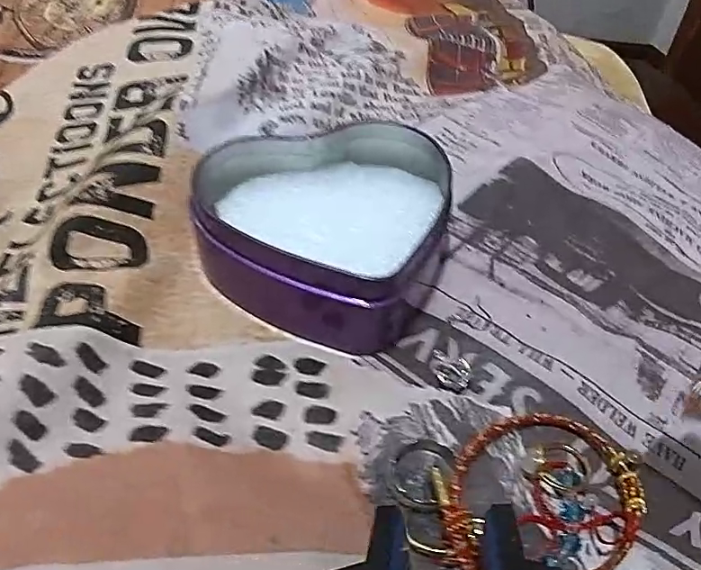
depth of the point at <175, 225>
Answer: It's about 22.2 cm away.
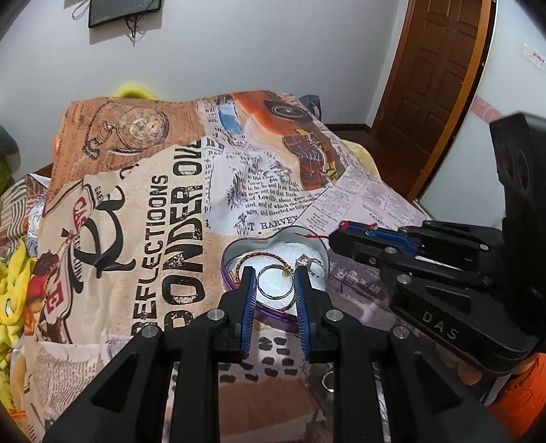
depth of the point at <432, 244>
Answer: It's about 12.4 cm away.
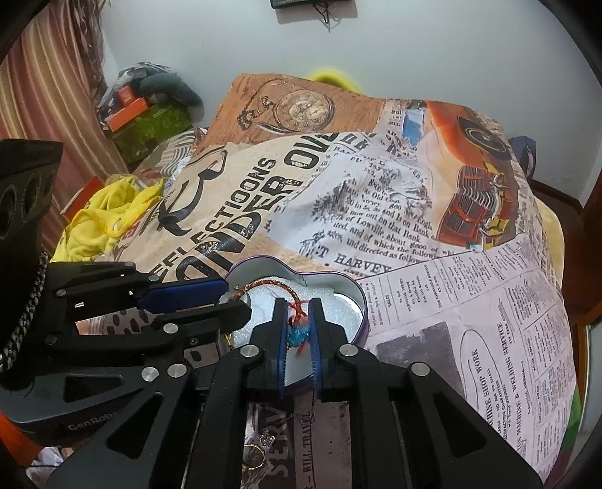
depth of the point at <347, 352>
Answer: It's about 7.6 cm away.
